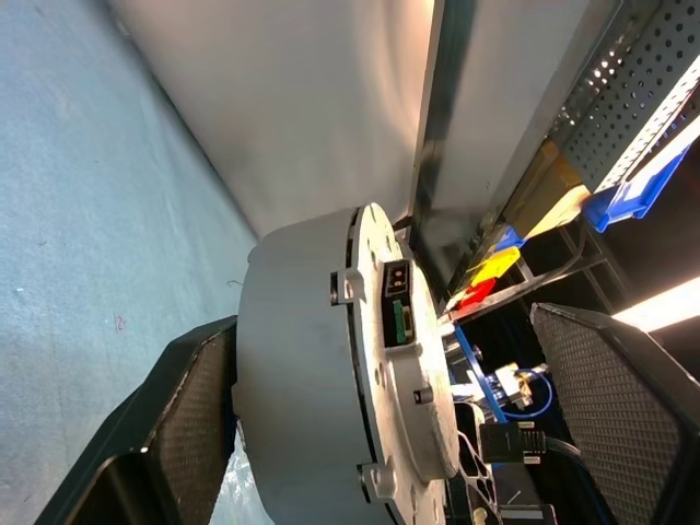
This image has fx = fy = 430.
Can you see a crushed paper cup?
Nope.
Do you think the lid or the spot at 111,283 is closer to the camera? Don't guess: give 'n/a' if it isn't shown.
lid
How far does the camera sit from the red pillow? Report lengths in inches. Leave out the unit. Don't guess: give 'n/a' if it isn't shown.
n/a
